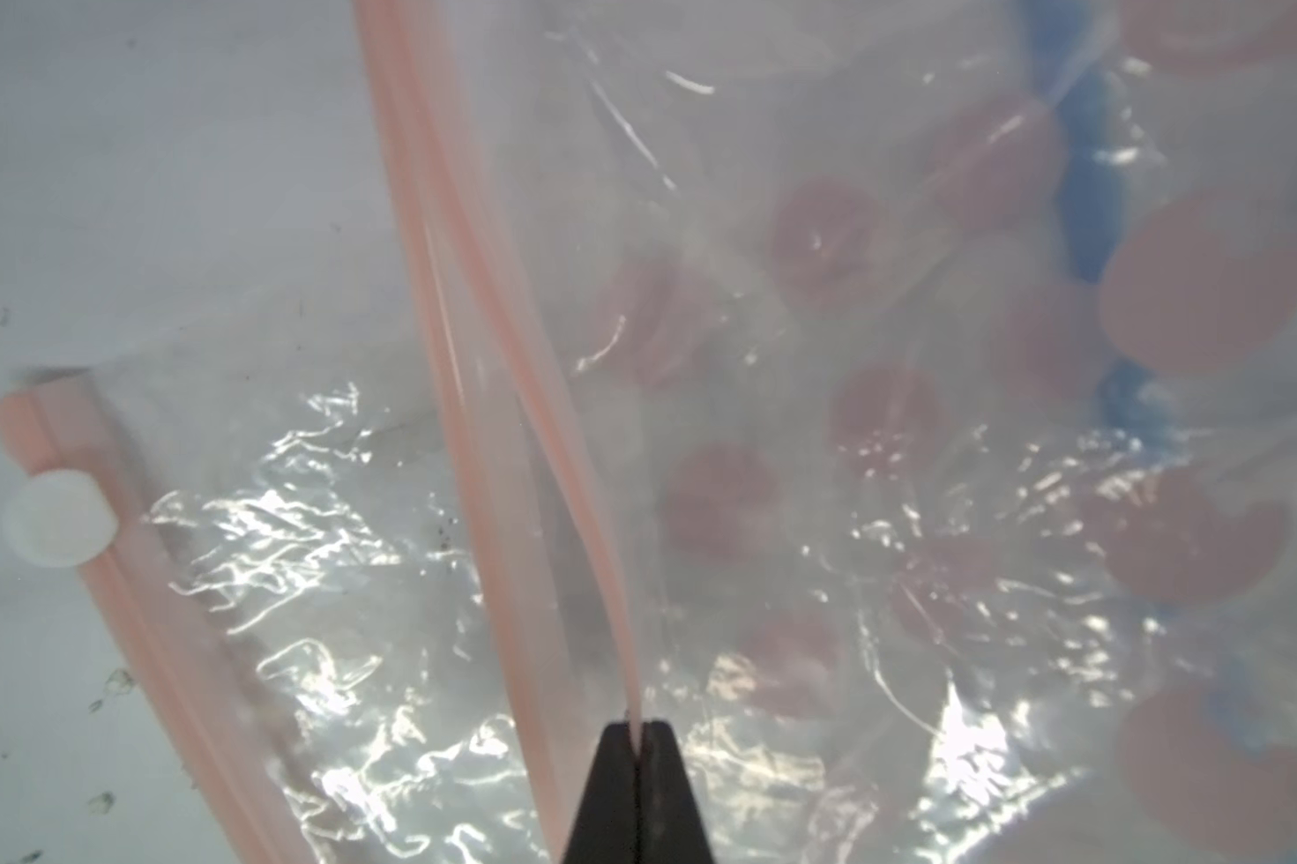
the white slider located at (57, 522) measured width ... 1.8 cm
